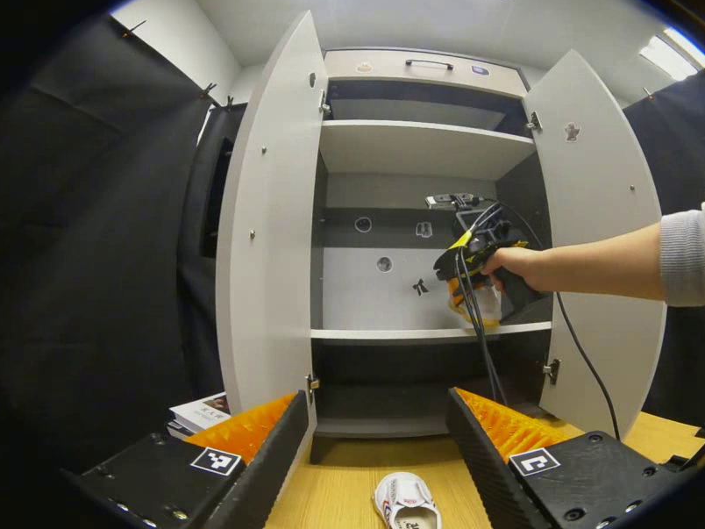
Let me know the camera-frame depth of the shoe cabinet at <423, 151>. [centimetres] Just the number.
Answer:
57.5
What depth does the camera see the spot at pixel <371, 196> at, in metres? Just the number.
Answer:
0.725
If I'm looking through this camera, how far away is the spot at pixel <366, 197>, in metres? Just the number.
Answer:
0.726
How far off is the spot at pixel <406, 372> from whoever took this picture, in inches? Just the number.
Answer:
25.3
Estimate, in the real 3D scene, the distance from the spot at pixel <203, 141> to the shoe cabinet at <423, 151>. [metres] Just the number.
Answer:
0.859
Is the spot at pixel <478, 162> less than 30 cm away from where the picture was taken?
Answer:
No.
